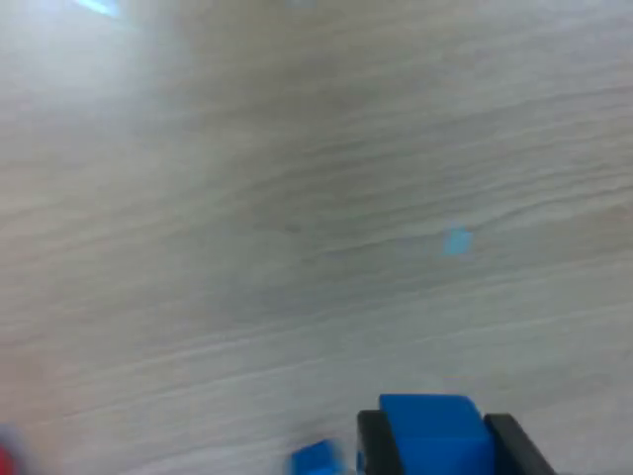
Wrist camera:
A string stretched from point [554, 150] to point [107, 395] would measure 269mm.
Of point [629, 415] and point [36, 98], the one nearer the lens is point [36, 98].
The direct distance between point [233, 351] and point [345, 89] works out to 151mm.
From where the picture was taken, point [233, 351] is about 330mm away.
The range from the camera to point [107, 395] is 332mm.
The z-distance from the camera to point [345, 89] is 297mm.
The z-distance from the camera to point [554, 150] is 310mm.
